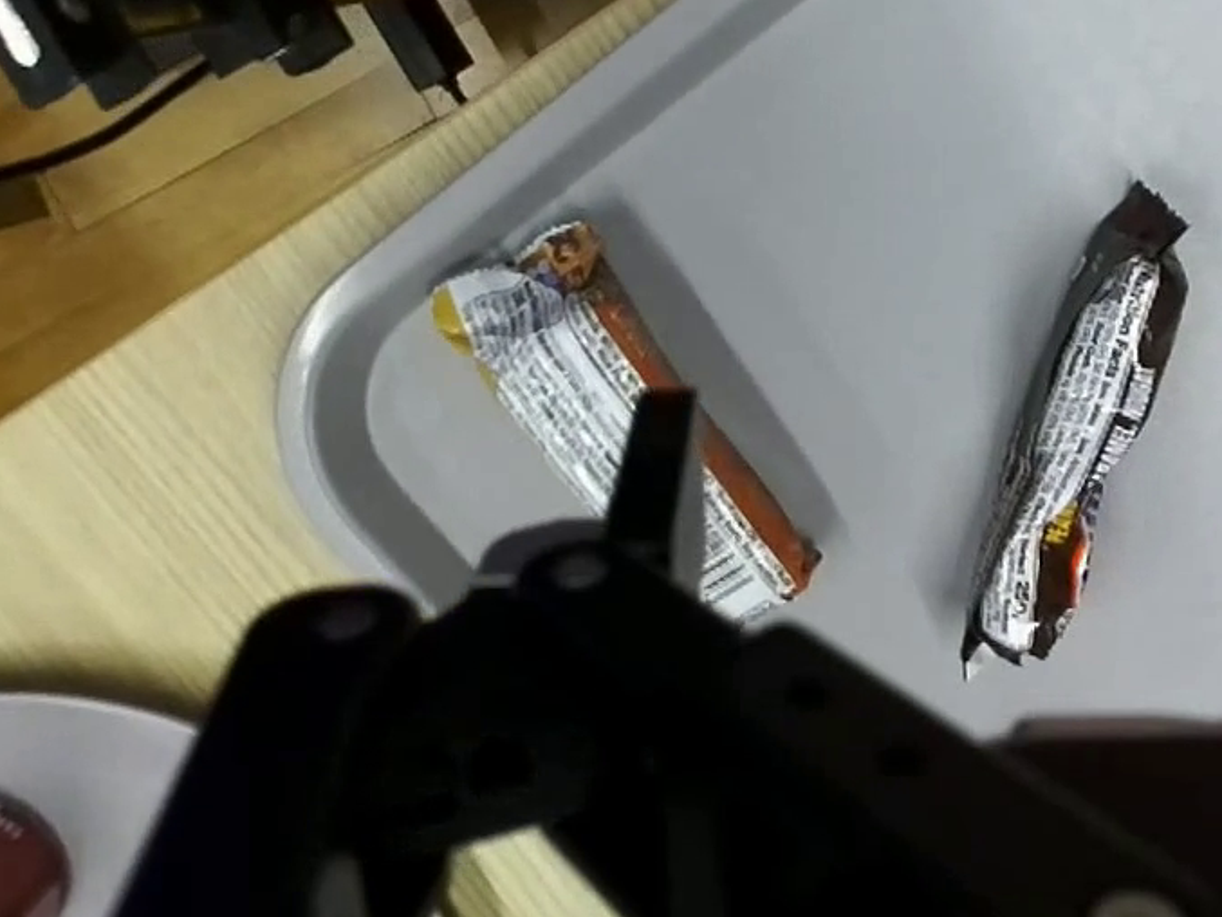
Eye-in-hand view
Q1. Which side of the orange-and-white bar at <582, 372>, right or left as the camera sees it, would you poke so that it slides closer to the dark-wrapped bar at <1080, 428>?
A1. Left

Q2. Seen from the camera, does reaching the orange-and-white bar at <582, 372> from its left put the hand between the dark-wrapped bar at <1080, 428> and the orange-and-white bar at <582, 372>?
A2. No

